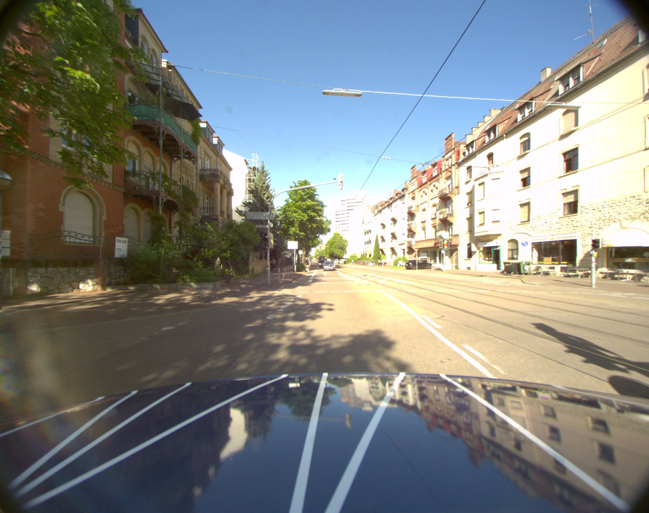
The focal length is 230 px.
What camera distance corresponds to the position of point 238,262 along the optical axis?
50.6ft

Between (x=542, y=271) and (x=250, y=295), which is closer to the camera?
(x=250, y=295)

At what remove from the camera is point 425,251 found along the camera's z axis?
141 feet

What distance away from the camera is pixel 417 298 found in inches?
372

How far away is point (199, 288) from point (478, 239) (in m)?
31.0

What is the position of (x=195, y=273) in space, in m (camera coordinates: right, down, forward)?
(-6.42, 0.69, 11.20)

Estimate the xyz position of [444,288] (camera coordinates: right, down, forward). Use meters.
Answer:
(6.59, 1.64, 12.68)

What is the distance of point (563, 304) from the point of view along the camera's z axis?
8.29m

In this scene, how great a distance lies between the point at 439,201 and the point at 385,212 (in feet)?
82.4

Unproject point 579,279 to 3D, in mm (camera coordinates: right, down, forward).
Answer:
(19109, 1562, 17147)

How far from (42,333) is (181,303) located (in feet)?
11.3

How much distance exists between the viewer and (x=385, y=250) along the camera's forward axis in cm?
6079

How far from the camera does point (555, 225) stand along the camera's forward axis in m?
19.9

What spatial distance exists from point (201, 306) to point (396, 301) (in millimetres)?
7154

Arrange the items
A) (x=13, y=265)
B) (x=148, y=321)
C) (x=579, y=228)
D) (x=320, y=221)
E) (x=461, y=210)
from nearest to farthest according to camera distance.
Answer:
(x=148, y=321), (x=13, y=265), (x=579, y=228), (x=461, y=210), (x=320, y=221)

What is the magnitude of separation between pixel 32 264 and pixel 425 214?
4522 cm

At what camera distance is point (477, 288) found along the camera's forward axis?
1316 centimetres

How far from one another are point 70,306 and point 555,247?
30923 millimetres

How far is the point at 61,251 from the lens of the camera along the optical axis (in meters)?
9.34

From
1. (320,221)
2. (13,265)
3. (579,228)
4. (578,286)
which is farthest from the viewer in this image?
(320,221)

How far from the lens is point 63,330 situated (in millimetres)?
5387

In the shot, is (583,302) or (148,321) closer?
(148,321)

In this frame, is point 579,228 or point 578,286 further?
point 579,228
